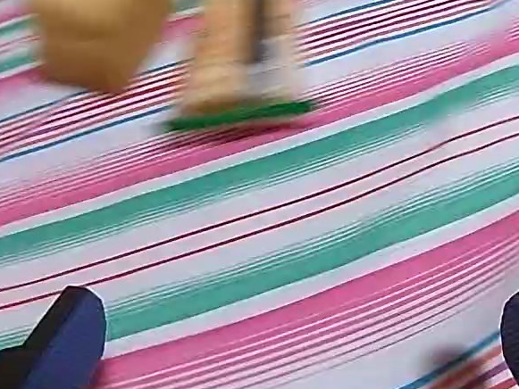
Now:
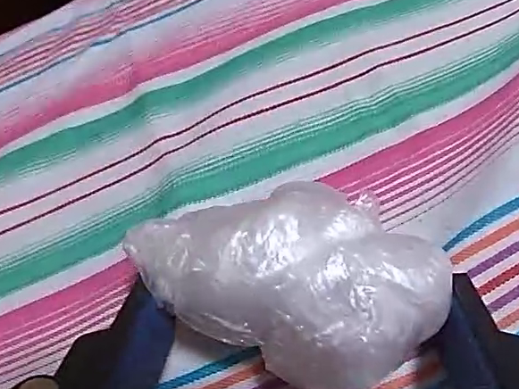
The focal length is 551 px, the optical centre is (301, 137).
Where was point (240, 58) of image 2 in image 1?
out of view
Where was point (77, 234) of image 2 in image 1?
out of view
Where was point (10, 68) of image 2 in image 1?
out of view
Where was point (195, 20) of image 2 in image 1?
out of view
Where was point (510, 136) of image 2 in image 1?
out of view
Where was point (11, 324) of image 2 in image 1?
out of view
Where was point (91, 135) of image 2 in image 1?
out of view
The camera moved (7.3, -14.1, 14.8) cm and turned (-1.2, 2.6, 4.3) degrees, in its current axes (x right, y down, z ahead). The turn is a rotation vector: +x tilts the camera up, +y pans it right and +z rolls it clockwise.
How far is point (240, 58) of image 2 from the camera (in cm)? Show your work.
Same point in image 1: out of view, so can't triangulate
Depth ≈ 19.5 cm
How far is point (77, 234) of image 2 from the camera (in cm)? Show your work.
Same point in image 1: out of view, so can't triangulate
Depth ≈ 15.3 cm
